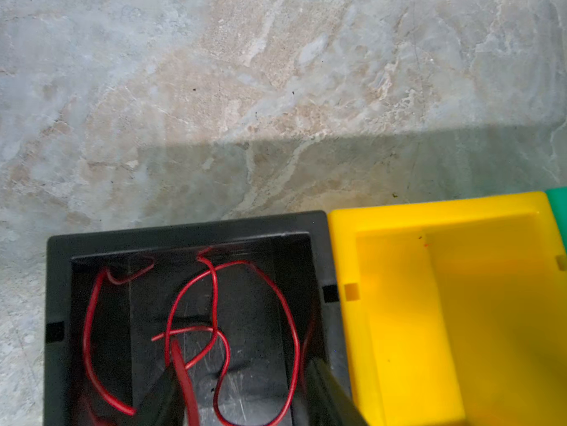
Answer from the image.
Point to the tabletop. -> 154,82
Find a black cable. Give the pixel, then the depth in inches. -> I can't spot any black cable.
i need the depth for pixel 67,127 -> Around 7.1 inches.
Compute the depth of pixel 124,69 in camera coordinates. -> Roughly 7.8 inches.
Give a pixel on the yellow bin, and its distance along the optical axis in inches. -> 437,208, 5.8 inches
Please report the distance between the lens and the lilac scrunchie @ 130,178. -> This photo doesn't show any lilac scrunchie.
